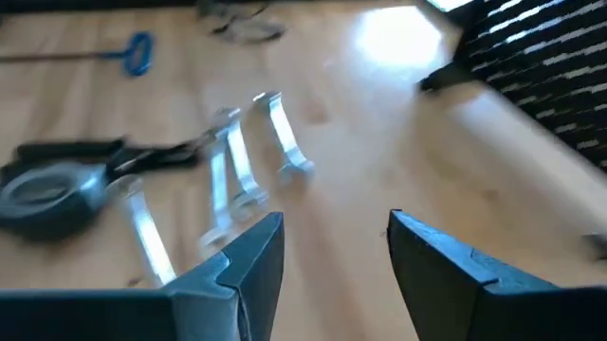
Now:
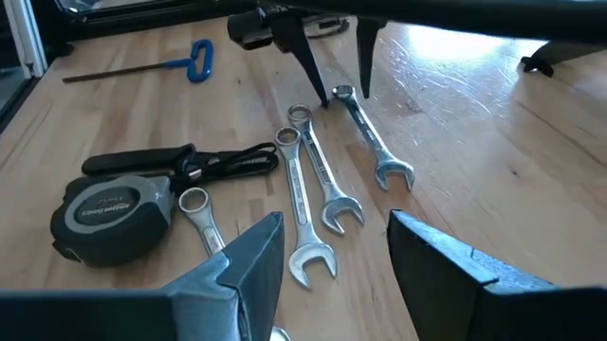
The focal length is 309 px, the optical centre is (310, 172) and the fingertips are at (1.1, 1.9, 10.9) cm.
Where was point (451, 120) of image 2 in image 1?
[352, 131]
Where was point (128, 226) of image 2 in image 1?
[61, 209]
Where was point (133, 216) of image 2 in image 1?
[67, 200]
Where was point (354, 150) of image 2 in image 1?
[266, 151]
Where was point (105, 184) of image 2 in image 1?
[42, 169]
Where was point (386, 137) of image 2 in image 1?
[296, 141]
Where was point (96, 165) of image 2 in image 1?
[31, 149]
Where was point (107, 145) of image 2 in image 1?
[41, 130]
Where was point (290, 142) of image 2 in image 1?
[216, 140]
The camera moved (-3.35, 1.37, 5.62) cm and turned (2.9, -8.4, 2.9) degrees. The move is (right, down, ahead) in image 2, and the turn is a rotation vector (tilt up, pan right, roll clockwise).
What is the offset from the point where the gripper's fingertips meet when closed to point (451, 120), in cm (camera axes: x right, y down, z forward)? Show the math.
Same point in image 1: (352, 131)
Lens distortion: small
With the camera's turn undone = (352, 131) rotated by (-2.9, 8.4, -2.9) degrees = (397, 143)
Parallax in x = 397 - 451 = -54 px
Pixels from centre = 397 - 310 = 87 px
Depth = (focal length * move right - pixels from centre * move ahead) / parallax = (309 * (-3.35) - 87 * 5.62) / (-54) = (-1035.15 - 488.94) / (-54) = -1524.09 / (-54) = 28.2 cm
Right of the camera ≈ 13.1 cm
Down from the camera ≈ -4.8 cm
Offset = (right, down, depth) - fingertips = (13.1, -4.8, 28.2) - (1.1, 1.9, 10.9) = (12.0, -6.7, 17.3) cm
Would closing now pinch that exact spot? no
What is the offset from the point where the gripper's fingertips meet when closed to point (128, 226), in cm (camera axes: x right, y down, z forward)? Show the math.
Same point in image 1: (61, 209)
Lens distortion: small
With the camera's turn undone = (61, 209) rotated by (-2.9, 8.4, -2.9) degrees = (129, 231)
Parallax in y = 231 - 226 = 5 px, too small to triangulate
Estimated depth ≈ 17.9 cm
Right of the camera ≈ -10.7 cm
Down from the camera ≈ 3.2 cm
Offset = (right, down, depth) - fingertips = (-10.7, 3.2, 17.9) - (1.1, 1.9, 10.9) = (-11.8, 1.3, 7.0) cm
Would closing now pinch that exact spot? no
